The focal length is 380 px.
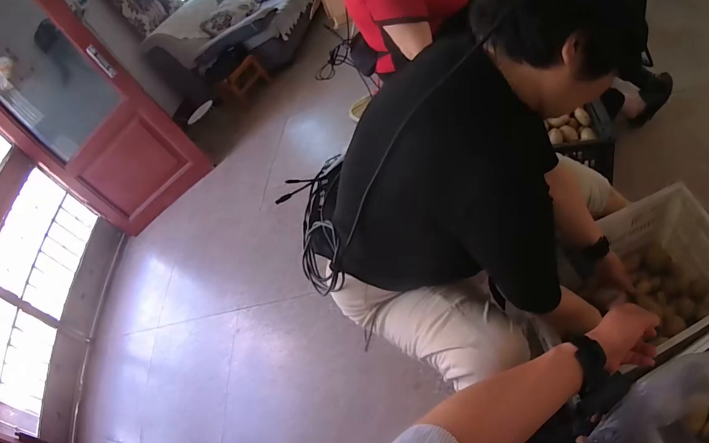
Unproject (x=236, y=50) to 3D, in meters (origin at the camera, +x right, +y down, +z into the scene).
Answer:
(-0.870, -1.252, 2.479)

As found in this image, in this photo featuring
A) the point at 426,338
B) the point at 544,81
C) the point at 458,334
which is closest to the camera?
the point at 544,81

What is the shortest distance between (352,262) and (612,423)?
55.4 centimetres

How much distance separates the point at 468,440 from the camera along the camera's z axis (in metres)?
0.318

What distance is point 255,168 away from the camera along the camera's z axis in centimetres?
204.0

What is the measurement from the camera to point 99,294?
2142 millimetres

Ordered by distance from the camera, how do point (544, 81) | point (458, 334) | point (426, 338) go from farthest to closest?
1. point (426, 338)
2. point (458, 334)
3. point (544, 81)

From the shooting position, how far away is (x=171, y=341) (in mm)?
1565

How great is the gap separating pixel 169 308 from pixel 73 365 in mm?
916

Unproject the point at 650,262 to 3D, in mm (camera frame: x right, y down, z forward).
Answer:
(781, 77, 793)

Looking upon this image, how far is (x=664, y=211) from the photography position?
2.422 feet

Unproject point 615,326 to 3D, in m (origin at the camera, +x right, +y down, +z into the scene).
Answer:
(0.321, 0.120, 0.380)

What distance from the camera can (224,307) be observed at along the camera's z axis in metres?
1.497

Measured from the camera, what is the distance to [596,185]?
2.475 feet

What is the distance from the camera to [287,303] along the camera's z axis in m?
1.377

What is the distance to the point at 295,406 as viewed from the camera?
1.106 meters

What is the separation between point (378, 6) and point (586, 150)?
679mm

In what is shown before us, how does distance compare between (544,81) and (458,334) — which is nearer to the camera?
(544,81)

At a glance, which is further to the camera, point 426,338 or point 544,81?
point 426,338

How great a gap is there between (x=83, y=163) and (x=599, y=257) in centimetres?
256.1

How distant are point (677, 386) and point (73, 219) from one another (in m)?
3.117

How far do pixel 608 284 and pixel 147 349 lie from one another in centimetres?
191.6
